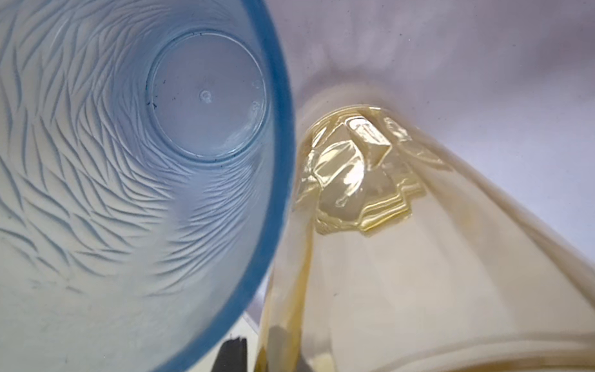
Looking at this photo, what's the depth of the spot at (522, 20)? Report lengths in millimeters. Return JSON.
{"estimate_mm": 188}
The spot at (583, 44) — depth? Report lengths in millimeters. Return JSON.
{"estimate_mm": 191}
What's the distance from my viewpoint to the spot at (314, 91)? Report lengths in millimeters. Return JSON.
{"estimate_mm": 195}
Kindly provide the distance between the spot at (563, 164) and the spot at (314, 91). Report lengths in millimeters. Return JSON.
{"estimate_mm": 113}
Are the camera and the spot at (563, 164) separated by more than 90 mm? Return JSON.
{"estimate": true}
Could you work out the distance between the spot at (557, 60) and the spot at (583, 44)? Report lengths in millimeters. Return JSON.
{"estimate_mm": 12}
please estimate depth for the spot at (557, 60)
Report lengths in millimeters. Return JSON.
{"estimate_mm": 192}
